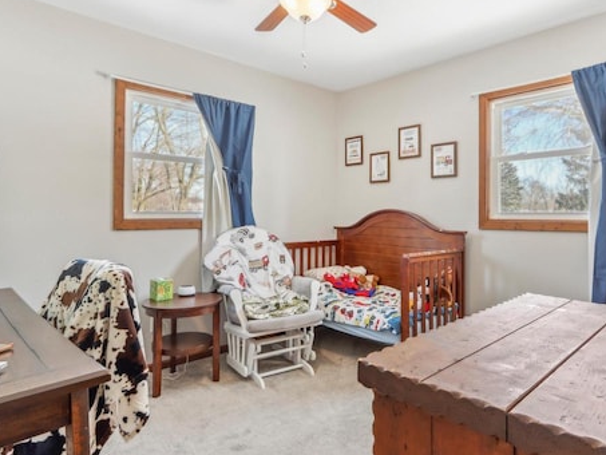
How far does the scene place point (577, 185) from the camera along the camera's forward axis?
266 cm

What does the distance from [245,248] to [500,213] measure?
2.04 metres

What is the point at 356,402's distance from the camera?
2505mm

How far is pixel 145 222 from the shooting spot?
3123 mm

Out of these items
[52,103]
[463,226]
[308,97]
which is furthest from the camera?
[308,97]

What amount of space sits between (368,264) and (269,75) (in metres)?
2.03

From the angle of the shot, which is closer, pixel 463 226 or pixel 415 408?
pixel 415 408

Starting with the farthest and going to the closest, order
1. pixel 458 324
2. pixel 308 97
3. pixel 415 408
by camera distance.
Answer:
pixel 308 97, pixel 458 324, pixel 415 408

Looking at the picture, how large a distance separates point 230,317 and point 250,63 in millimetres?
2181

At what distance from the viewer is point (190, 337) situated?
306cm

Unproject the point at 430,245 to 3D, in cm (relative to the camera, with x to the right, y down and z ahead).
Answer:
(110, 15, 341)

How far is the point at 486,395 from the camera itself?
76 centimetres

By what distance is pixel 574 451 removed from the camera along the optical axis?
2.03ft

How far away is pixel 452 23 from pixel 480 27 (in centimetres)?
22

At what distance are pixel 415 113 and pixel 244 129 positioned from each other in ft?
5.06

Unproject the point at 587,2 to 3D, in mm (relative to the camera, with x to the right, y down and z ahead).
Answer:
(1764, -1395, 2304)

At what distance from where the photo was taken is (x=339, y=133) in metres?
4.33

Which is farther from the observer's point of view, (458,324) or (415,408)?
(458,324)

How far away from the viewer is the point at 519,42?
9.34ft

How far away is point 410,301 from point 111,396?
184 cm

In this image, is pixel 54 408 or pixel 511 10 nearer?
pixel 54 408

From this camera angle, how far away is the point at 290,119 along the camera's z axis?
156 inches

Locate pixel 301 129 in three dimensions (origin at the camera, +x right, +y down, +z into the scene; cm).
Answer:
(0, -100, 405)
